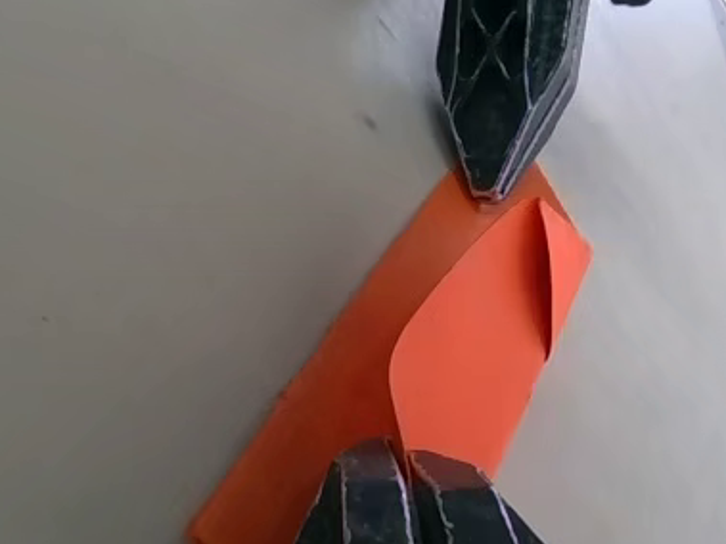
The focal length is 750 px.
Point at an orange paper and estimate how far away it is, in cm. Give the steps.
Location: (431, 359)
Endpoints: (325, 337), (499, 464)
Apparent size = sqrt((499 - 325)**2 + (464 - 337)**2) = 215 px
Real size ~ 3.8 cm
Distance from the camera = focal length * real size / apparent size = 750 * 3.8 / 215 = 13.3 cm
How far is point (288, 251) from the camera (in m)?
0.122
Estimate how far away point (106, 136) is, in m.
0.105
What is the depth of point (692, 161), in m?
0.311
